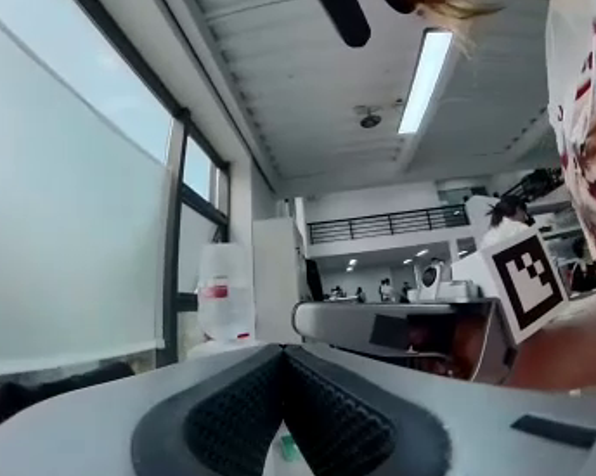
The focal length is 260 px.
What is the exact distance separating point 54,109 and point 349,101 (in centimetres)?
253.1

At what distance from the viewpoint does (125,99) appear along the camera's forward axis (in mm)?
1338

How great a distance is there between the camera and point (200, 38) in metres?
1.426

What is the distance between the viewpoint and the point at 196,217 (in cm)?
217.7

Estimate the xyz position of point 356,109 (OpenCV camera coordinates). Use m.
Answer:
(0.659, -1.414, 2.669)

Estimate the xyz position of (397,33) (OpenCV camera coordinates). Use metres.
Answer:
(0.837, -1.638, 1.697)

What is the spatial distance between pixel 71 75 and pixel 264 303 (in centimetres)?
224.8

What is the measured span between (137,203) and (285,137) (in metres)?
2.138

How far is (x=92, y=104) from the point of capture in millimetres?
1049

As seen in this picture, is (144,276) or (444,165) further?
(444,165)

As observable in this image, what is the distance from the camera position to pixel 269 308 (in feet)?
7.886

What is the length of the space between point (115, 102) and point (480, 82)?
3.302m

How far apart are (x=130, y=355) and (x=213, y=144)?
6.960 feet

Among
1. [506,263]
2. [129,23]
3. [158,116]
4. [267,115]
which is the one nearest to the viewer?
[506,263]

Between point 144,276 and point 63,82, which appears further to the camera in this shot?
point 144,276

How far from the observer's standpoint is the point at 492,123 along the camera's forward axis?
2898 mm

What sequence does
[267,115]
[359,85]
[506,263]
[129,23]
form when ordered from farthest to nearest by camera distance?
[267,115] → [359,85] → [129,23] → [506,263]

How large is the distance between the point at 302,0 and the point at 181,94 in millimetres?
1173

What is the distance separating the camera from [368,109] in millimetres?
2671

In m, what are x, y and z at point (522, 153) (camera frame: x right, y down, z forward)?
(3.759, -1.328, 3.491)

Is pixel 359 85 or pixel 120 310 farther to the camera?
pixel 359 85

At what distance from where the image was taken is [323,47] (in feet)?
6.026

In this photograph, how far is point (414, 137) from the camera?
2.986 metres
